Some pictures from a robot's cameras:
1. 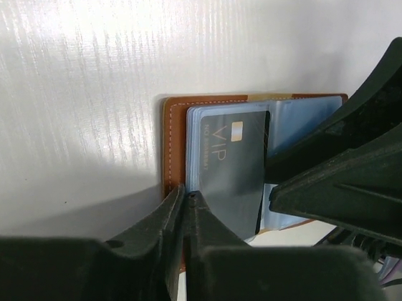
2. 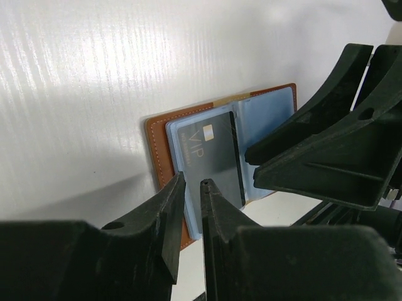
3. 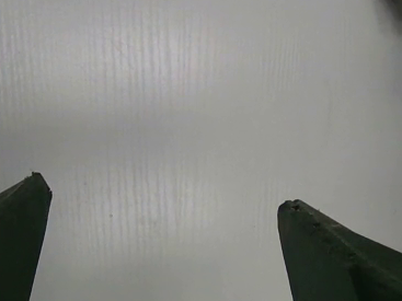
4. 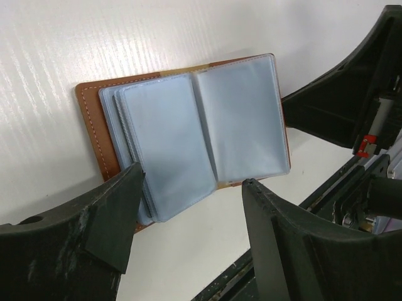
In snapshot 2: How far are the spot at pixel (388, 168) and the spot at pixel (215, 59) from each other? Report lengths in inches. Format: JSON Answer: {"value_in": 5.5}
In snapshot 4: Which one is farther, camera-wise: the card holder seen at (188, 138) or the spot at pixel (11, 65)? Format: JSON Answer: {"value": "card holder seen at (188, 138)"}
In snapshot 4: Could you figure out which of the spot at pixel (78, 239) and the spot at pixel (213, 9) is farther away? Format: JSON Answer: {"value": "spot at pixel (213, 9)"}
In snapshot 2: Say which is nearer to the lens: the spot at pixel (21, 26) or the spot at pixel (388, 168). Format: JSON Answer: {"value": "spot at pixel (21, 26)"}
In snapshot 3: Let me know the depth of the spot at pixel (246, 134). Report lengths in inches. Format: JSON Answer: {"value_in": 11.5}
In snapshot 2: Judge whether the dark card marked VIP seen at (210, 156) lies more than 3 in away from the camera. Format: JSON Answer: {"value": true}
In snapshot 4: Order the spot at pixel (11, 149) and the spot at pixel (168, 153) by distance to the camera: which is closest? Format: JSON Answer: {"value": "spot at pixel (11, 149)"}
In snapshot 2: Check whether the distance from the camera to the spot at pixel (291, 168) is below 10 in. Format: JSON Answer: {"value": true}
